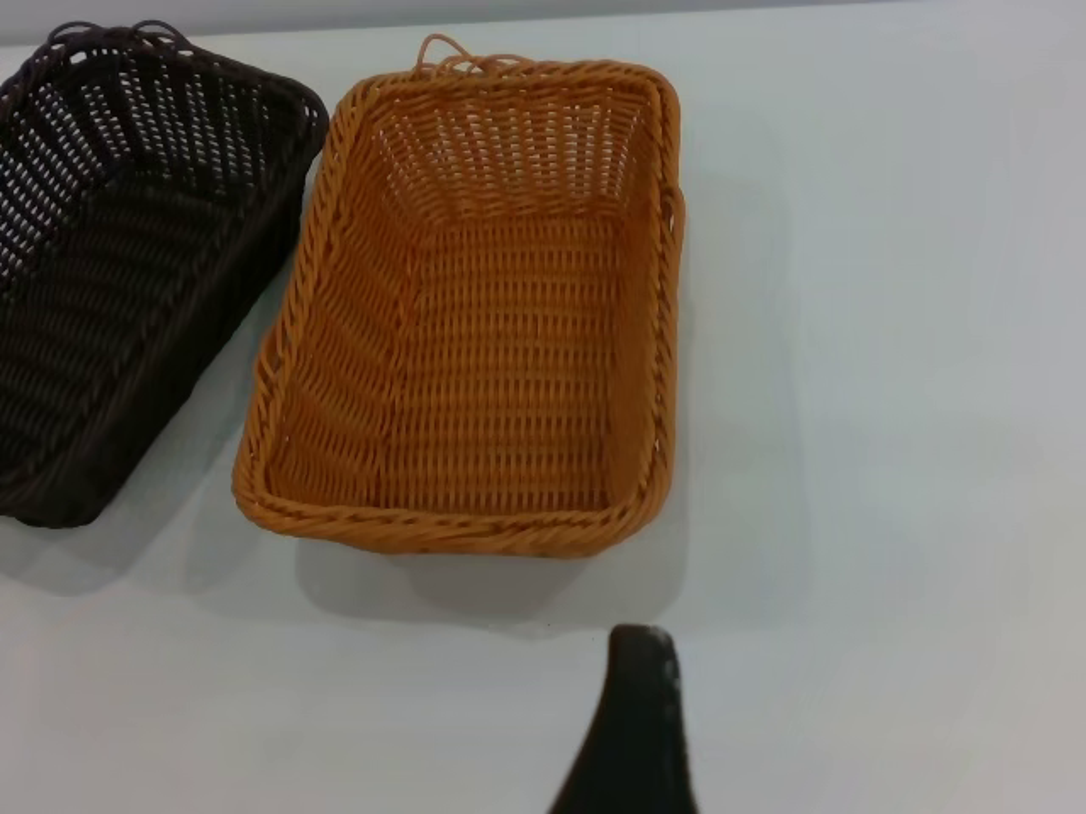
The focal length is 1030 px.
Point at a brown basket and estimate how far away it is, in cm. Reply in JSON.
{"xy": [477, 321], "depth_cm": 60.5}
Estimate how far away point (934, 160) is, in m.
0.646
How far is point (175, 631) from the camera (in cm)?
52.3
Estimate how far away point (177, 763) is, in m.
0.485
